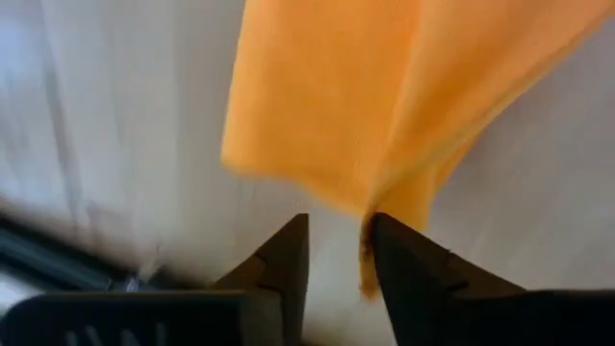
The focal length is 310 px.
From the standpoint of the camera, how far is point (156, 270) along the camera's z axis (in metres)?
0.267

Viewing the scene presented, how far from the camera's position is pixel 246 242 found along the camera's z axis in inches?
8.66

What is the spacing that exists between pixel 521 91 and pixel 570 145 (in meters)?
0.035

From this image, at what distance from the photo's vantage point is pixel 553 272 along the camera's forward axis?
0.530ft

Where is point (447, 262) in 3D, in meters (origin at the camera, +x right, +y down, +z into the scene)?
(0.031, 0.019, 0.069)

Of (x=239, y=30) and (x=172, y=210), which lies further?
(x=172, y=210)

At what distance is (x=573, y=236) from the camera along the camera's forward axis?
0.150 m

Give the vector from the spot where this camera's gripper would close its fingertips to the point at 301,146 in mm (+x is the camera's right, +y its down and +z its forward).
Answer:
(-15, -34, 46)

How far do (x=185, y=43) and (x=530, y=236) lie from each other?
0.209 metres

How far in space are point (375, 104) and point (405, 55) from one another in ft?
0.079

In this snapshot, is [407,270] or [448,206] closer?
[407,270]

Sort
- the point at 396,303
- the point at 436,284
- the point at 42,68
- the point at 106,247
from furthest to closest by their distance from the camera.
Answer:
1. the point at 106,247
2. the point at 42,68
3. the point at 396,303
4. the point at 436,284

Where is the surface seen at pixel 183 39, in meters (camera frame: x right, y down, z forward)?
(-0.070, -0.075, 0.169)

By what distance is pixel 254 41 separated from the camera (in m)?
0.138

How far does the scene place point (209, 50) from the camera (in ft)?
0.549

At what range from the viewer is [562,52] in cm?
11.9

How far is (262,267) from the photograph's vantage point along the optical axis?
6.7 centimetres

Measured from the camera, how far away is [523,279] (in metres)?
0.168

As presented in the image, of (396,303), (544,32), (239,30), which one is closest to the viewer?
(396,303)

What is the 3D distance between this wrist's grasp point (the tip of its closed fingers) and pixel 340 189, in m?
0.055

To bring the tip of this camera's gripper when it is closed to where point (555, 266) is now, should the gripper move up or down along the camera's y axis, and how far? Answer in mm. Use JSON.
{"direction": "down", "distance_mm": 28}

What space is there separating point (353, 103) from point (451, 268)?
96 millimetres

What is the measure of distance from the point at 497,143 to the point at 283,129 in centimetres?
10.0

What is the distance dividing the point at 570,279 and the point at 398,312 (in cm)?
13.7

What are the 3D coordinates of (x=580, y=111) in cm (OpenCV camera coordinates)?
(11.3, -2.7, 12.8)

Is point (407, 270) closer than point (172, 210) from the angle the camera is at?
Yes

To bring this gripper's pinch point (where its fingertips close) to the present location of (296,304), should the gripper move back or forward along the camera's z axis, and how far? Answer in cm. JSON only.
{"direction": "back", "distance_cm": 3.6}
